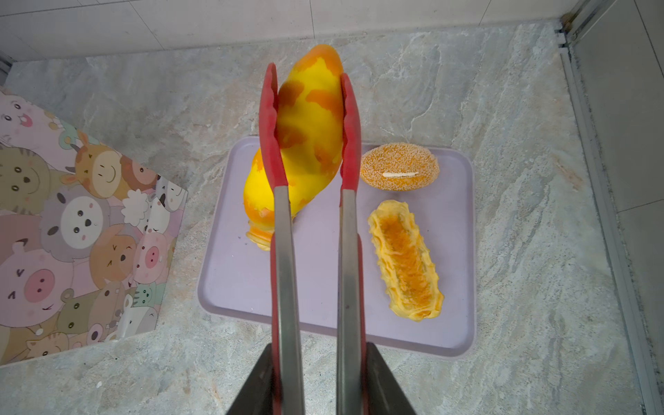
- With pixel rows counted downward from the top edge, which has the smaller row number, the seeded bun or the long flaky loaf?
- the seeded bun
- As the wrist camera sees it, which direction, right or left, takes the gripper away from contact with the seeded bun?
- left
